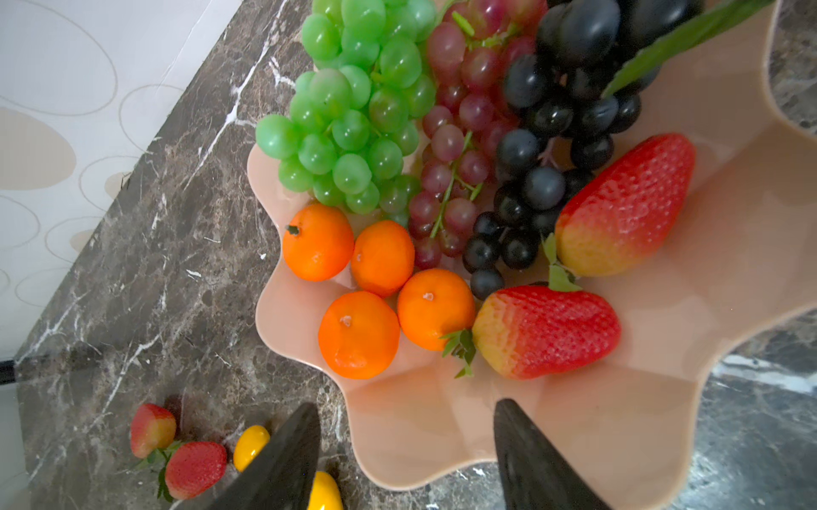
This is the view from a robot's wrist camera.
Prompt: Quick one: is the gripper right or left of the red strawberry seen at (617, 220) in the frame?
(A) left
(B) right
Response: A

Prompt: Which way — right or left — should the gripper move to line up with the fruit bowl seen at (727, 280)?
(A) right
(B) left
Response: A

